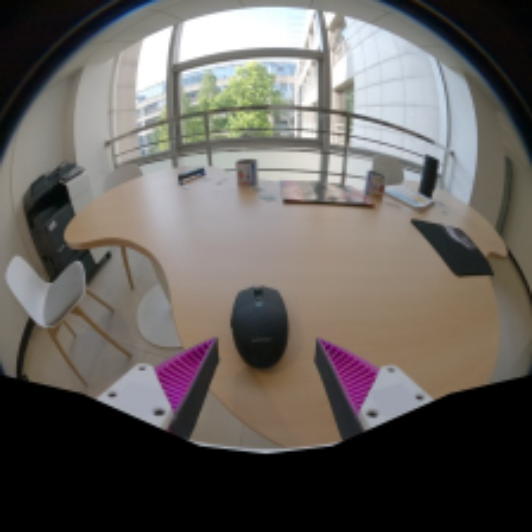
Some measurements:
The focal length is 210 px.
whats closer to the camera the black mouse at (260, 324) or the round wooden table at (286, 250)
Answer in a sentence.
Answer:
Of the black mouse at (260, 324) and the round wooden table at (286, 250), the one in front from the camera's view is the black mouse.
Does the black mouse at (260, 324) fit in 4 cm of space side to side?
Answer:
No
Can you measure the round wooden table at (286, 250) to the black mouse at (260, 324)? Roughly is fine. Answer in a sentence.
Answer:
The black mouse at (260, 324) lies at a distance from the round wooden table at (286, 250) of about 19 cm.
